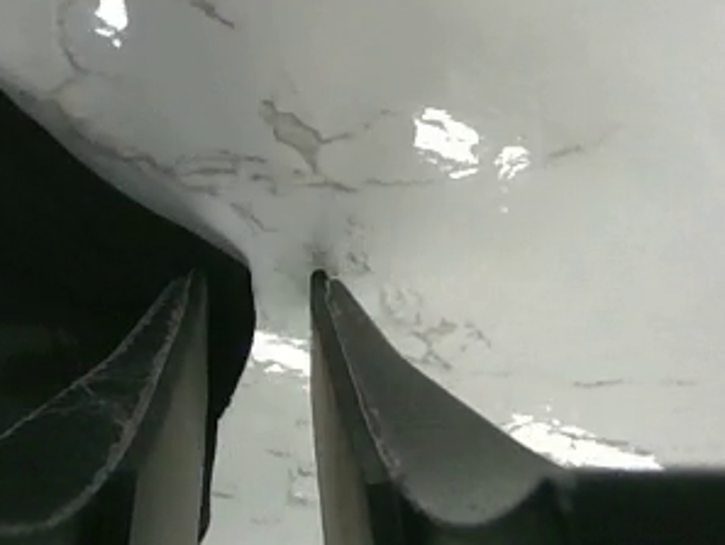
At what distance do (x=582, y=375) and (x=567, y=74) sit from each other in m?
0.060

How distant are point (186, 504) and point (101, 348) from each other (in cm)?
3.3

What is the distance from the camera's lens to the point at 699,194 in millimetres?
147

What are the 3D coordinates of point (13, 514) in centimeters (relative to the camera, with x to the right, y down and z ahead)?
(-2.4, 1.6, 6.4)

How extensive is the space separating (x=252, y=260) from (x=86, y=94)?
3.8 centimetres

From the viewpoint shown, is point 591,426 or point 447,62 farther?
point 591,426

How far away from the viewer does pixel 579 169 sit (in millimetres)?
143

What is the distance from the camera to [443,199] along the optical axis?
0.145m

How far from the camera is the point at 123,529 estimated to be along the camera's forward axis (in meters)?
0.079

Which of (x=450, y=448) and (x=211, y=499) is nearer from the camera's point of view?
(x=450, y=448)

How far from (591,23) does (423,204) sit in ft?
0.118

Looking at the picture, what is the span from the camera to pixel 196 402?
5.81 inches

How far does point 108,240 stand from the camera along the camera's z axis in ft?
0.469

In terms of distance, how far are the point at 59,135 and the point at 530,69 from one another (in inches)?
2.64

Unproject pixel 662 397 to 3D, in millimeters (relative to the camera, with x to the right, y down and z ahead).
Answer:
(52, 21, 176)

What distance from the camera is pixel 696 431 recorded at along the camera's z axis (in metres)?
0.183

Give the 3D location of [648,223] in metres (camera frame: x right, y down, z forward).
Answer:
(0.043, -0.008, 0.150)

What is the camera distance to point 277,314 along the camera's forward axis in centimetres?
15.8

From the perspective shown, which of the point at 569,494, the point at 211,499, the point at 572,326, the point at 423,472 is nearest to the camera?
the point at 569,494

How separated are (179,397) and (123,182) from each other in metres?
0.035

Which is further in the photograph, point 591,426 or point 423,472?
point 591,426

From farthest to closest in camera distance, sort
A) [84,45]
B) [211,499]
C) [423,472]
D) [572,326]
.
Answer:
[211,499]
[572,326]
[84,45]
[423,472]

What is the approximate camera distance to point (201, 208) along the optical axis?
0.143m
